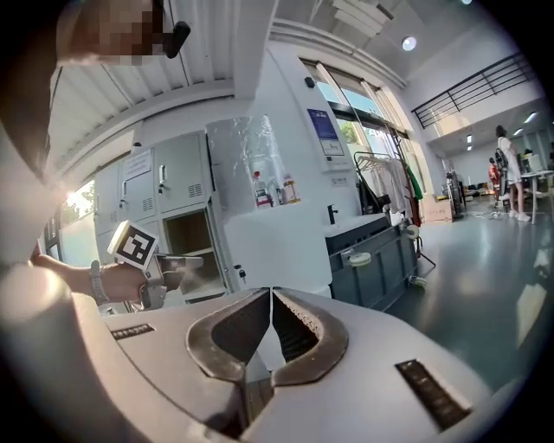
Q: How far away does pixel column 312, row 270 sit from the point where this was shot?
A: about 66.6 centimeters
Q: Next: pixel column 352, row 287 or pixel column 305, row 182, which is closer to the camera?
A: pixel column 352, row 287
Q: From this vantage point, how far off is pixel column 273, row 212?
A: about 63.0 centimeters
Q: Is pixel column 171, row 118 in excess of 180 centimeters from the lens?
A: no
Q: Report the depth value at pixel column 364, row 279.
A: about 78.8 centimeters
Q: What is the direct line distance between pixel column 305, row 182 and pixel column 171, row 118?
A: about 155.3 centimeters
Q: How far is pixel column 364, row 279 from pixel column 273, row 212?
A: about 80.2 centimeters
